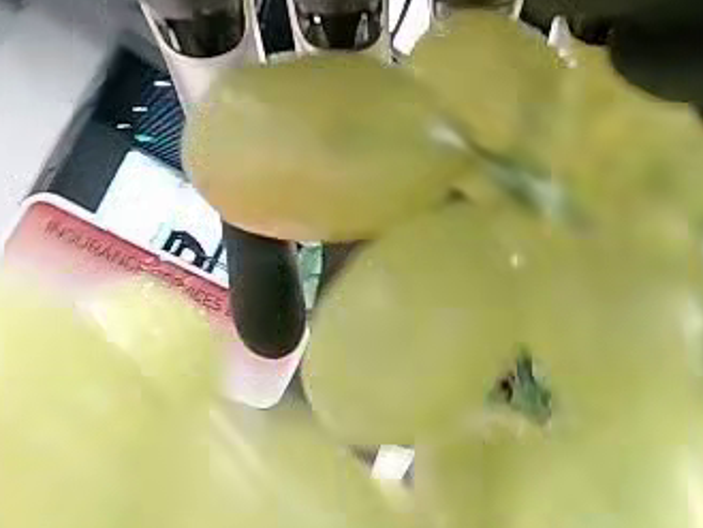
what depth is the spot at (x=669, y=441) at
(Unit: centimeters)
7.3 centimeters
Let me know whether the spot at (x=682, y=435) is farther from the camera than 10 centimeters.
Nope
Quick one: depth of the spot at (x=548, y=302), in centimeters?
8.4 centimeters
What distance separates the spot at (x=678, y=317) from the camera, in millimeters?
79 millimeters
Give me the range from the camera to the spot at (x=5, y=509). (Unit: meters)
0.070 meters
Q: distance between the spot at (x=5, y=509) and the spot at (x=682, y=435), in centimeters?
7.5 centimeters
